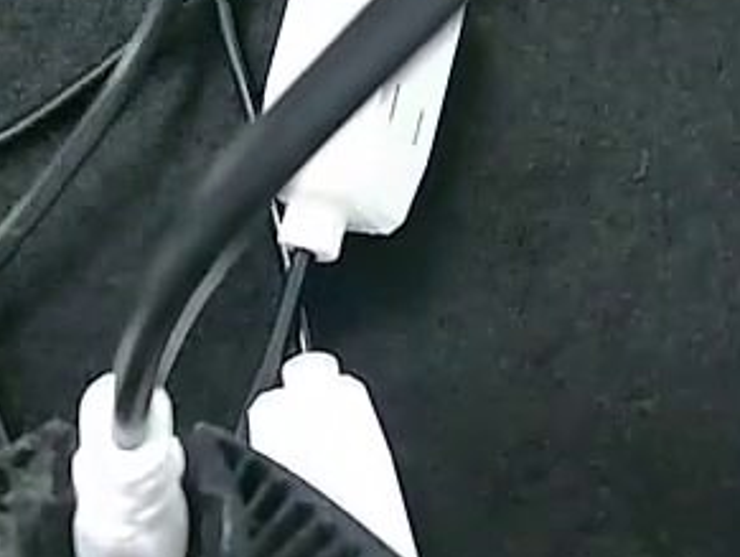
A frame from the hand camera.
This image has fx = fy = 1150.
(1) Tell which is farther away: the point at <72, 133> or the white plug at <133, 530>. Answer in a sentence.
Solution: When the point at <72, 133> and the white plug at <133, 530> are compared by camera distance, the farther is the point at <72, 133>.
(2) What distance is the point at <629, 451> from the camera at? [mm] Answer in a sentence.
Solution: The estimated depth of the point at <629, 451> from the camera is 200 mm.
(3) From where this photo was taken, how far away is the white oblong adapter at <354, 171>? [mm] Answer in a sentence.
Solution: The camera sees the white oblong adapter at <354, 171> at a depth of 195 mm.
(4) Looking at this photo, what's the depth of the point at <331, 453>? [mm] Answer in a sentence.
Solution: In this image, the depth of the point at <331, 453> is roughly 176 mm.
